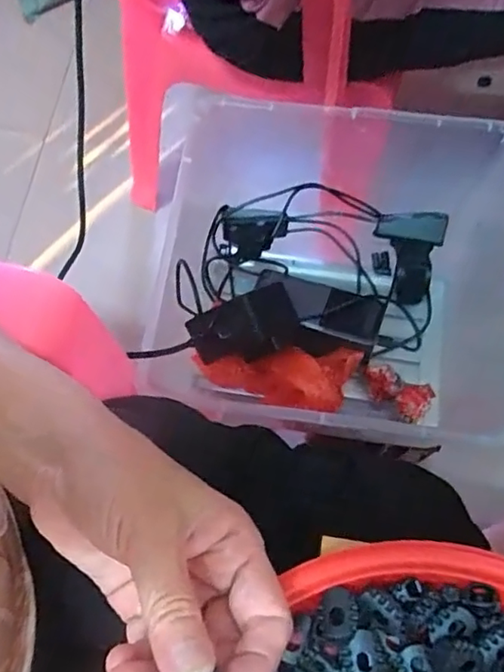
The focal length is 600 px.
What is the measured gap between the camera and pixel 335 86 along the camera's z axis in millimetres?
598

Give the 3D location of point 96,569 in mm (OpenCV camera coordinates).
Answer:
(-66, 100, 247)

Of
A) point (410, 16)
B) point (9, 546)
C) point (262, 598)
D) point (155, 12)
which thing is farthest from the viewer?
point (155, 12)

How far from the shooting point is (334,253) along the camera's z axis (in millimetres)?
681

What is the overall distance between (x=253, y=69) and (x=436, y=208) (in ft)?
0.77

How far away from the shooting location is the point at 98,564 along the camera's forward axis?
0.24 meters

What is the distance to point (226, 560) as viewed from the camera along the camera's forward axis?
0.764ft

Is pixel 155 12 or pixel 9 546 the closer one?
pixel 9 546

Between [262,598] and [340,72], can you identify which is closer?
[262,598]

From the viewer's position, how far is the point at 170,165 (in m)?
0.96

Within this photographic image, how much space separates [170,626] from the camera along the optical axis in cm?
19.8

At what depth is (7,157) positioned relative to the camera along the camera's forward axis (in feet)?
3.51

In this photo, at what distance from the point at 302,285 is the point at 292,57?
211 millimetres

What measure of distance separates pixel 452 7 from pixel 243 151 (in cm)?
21.9

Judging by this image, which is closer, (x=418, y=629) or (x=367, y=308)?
(x=418, y=629)

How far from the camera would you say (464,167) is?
58.3 cm

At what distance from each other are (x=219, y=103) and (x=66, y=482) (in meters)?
0.43

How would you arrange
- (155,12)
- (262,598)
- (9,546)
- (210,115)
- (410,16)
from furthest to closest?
(155,12), (210,115), (410,16), (9,546), (262,598)

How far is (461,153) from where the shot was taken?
0.57 metres

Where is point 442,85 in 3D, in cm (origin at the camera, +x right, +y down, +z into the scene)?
(33.8, -44.1, 108.9)

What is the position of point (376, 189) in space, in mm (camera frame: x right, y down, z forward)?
(131, -151, 634)

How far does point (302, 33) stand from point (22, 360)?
417 mm

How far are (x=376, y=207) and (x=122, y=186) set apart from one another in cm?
47.3
